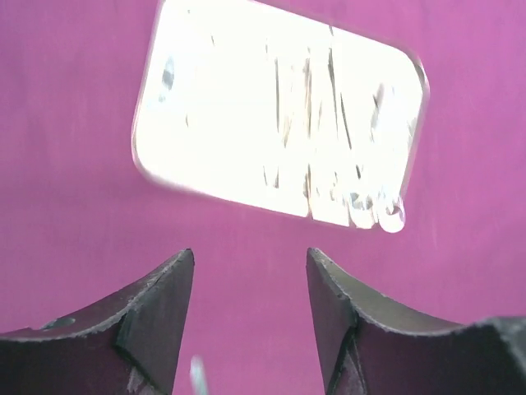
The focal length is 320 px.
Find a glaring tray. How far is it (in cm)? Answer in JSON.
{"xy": [214, 115], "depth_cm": 27.3}
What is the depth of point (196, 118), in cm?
27.0
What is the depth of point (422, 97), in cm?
30.3
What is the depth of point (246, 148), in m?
0.279
